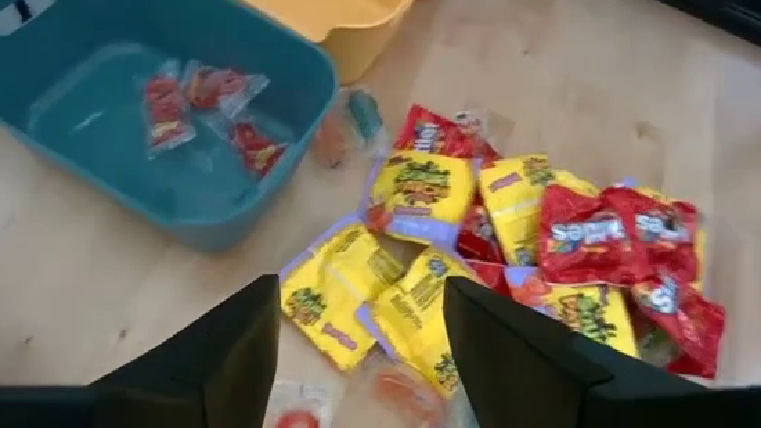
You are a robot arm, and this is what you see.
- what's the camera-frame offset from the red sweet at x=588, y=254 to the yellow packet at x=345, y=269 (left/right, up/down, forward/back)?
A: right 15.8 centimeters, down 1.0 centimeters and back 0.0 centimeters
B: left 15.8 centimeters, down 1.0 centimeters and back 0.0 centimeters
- B
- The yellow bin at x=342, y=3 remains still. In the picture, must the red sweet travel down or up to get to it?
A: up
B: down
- A
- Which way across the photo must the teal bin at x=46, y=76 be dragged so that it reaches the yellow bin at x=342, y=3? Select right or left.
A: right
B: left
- A
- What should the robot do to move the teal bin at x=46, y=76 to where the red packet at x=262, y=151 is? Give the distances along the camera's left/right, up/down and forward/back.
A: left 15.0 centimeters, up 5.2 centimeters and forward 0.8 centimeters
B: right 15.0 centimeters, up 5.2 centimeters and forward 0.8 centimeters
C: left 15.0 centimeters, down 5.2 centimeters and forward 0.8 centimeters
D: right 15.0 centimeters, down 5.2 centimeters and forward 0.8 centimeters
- D
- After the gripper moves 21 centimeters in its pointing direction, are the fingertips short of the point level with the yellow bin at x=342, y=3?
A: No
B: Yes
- B
